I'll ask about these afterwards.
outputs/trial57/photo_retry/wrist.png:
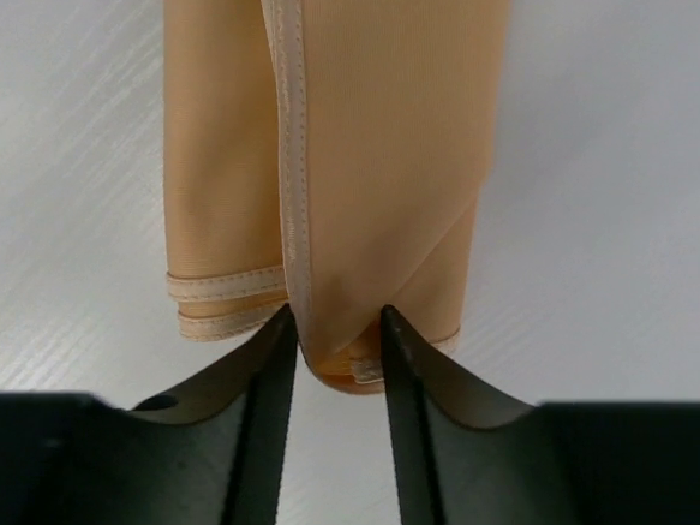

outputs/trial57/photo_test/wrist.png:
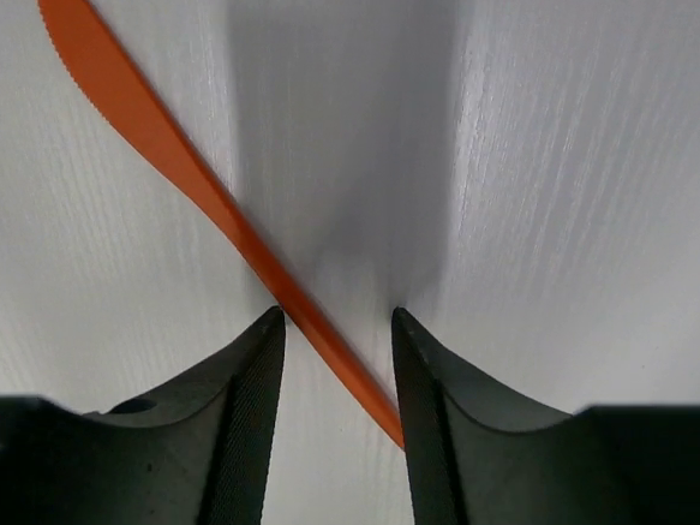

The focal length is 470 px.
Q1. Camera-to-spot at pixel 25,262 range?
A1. That's 5.8 in.

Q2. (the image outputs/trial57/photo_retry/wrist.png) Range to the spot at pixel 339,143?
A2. The camera is 5.0 in from the spot at pixel 339,143.

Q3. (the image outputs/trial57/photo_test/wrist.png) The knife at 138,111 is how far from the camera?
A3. About 4.6 in.

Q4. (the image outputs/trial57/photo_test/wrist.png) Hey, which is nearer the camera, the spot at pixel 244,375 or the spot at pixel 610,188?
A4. The spot at pixel 244,375 is the nearer one.

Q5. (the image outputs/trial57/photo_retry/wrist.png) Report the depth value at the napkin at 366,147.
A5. Roughly 5.1 in.

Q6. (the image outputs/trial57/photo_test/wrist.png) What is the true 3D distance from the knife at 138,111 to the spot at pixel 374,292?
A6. Close to 3.4 in.

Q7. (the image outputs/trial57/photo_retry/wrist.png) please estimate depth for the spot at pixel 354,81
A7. 4.8 in from the camera.

